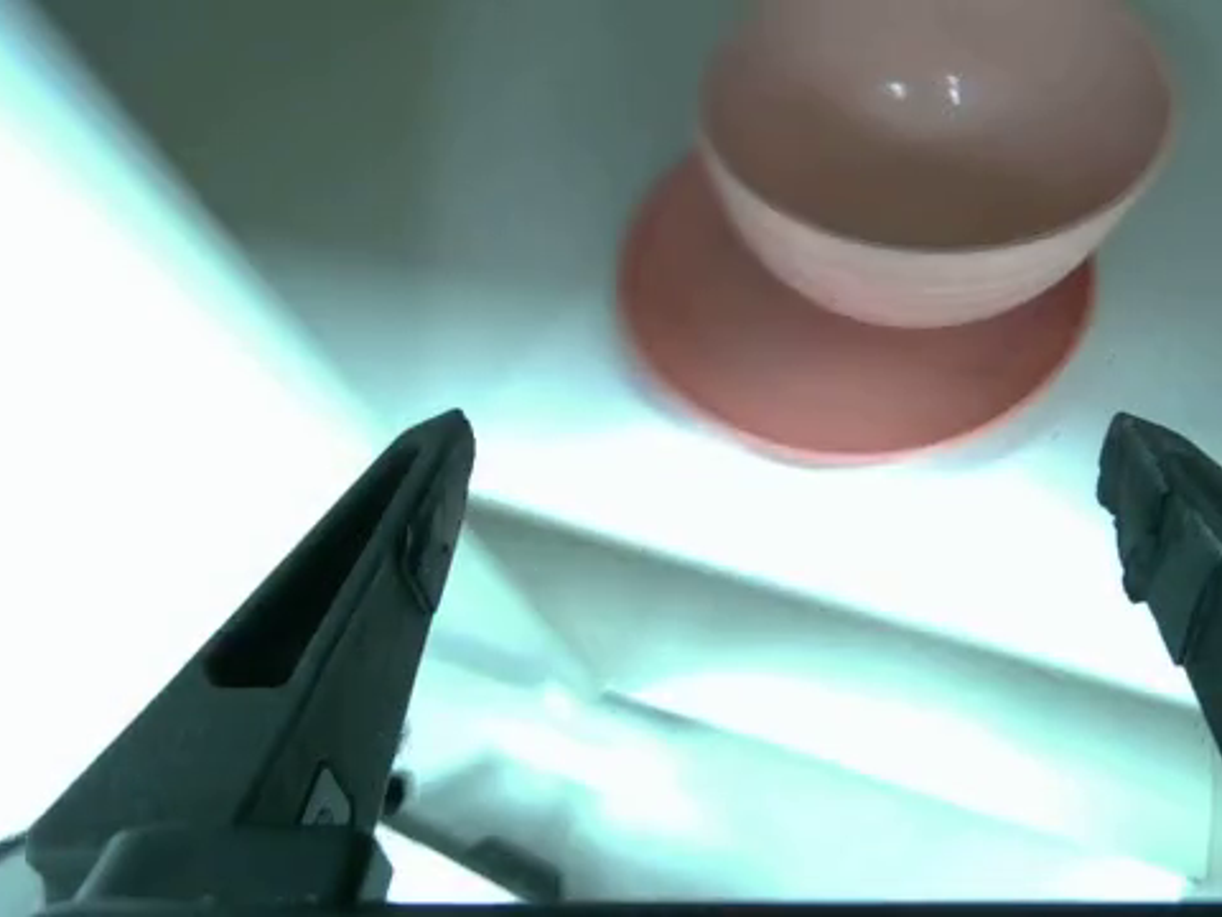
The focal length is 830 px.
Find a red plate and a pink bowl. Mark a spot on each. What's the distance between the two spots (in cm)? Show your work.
Red plate: at (836, 390), depth ≈ 26.5 cm
Pink bowl: at (933, 143), depth ≈ 30.4 cm
Offset across the image ≈ 10.3 cm
Depth offset = 30.4 - 26.5 = 3.9 cm
Straight-line distance = √(offset across the image² + depth offset²) = √(10.3² + 3.9²) = 11.0 cm
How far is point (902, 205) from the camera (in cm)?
30.6
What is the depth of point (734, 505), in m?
0.269
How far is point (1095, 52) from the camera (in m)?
0.254
